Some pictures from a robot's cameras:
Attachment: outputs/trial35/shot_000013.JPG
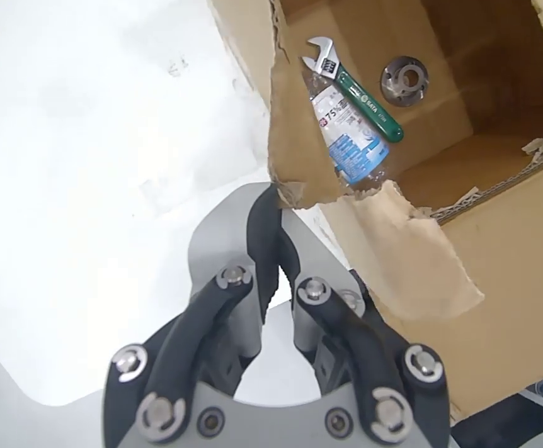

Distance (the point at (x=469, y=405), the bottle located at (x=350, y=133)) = 238 mm
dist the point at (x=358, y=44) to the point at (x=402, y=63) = 55 mm
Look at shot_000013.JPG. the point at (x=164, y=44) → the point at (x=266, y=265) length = 329 mm
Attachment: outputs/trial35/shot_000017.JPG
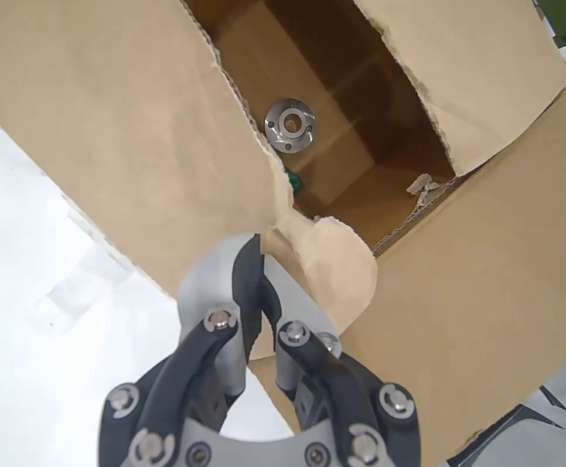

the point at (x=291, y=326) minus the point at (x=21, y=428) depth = -215 mm
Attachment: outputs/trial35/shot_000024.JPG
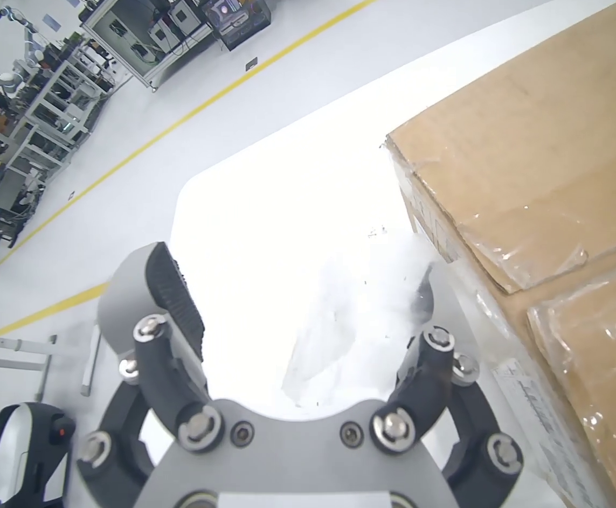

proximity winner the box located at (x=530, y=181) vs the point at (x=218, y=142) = the box located at (x=530, y=181)
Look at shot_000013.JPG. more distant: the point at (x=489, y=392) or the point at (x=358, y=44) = the point at (x=358, y=44)
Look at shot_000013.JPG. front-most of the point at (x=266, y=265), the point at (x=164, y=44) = the point at (x=266, y=265)
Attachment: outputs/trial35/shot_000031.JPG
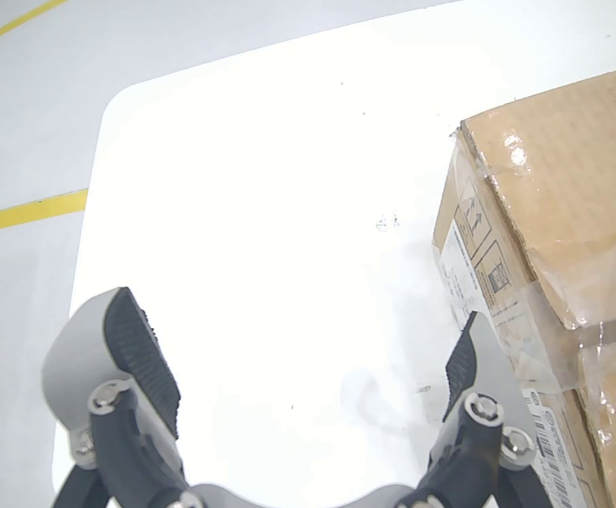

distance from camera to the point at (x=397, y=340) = 303 mm
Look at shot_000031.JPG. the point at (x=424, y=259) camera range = 323 mm
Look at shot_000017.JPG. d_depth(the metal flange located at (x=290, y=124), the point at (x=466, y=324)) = 145 mm
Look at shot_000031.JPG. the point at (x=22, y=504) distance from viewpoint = 964 mm
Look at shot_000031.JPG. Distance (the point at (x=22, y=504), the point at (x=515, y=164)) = 1663 mm
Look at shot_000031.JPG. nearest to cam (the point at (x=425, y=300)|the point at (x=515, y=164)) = the point at (x=515, y=164)
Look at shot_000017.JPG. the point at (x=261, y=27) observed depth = 301 mm
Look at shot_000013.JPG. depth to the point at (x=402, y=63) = 331 mm
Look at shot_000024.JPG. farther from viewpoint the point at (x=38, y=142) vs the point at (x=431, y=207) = the point at (x=38, y=142)
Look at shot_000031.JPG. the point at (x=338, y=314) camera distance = 325 mm
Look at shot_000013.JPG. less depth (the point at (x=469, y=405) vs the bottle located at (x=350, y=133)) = the point at (x=469, y=405)
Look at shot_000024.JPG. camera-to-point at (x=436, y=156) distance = 142 mm
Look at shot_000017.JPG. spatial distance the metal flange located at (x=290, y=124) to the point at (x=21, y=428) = 520 mm
